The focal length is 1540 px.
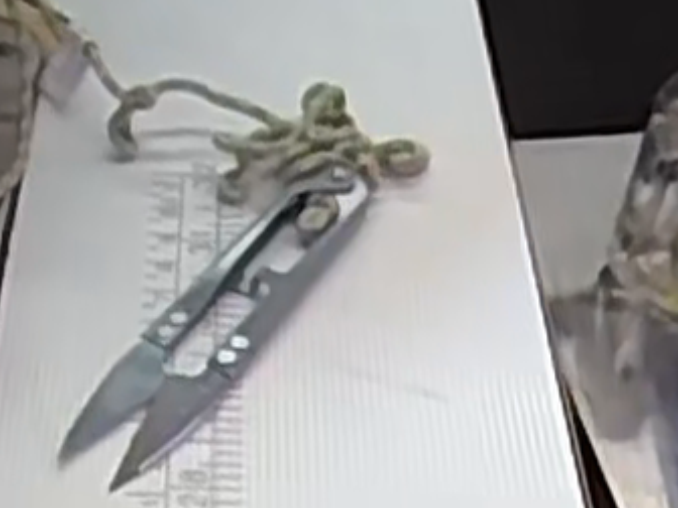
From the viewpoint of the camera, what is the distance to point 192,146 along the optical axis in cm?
37.9

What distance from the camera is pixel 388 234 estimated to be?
1.181 ft

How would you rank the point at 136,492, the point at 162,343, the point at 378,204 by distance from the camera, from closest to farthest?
1. the point at 136,492
2. the point at 162,343
3. the point at 378,204

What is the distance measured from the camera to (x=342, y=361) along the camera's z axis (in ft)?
1.061

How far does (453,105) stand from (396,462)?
12.3 centimetres

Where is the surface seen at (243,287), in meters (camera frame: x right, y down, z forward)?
(-0.021, 0.007, 0.338)

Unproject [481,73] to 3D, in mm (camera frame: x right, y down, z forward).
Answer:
(36, -46, 406)

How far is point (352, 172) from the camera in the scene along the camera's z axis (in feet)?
1.199

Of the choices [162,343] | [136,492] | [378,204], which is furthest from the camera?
[378,204]

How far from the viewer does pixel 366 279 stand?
345 millimetres

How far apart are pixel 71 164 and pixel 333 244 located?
2.89 inches

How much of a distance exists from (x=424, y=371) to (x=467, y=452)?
0.072 ft

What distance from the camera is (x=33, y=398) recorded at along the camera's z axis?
0.313 m

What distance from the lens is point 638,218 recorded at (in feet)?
2.472

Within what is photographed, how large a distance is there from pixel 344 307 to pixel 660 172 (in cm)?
41.7

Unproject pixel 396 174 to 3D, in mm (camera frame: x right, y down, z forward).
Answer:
(14, -19, 373)

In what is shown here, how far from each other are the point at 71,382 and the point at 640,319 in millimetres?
446

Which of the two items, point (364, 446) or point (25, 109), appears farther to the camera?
point (25, 109)

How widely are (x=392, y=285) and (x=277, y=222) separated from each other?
3.1 centimetres

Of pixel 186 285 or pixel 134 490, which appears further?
pixel 186 285

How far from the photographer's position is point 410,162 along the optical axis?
375 millimetres

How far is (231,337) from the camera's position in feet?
1.054
